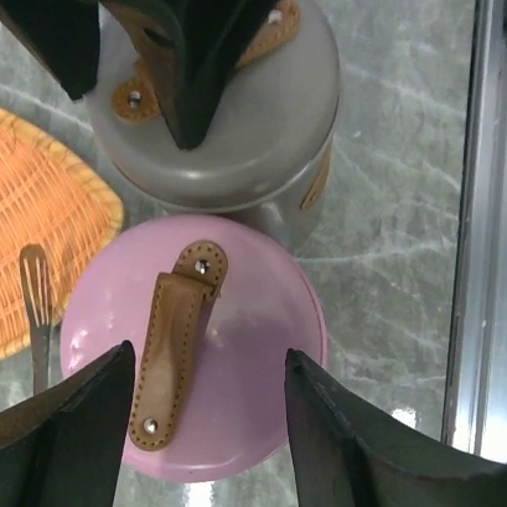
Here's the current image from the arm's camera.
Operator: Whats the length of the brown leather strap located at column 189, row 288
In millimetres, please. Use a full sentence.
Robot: Physically, the brown leather strap located at column 189, row 288 is about 82 millimeters in length.
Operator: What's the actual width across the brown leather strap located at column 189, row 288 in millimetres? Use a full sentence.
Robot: To fit around the brown leather strap located at column 189, row 288, the fingers should spread 19 millimeters.
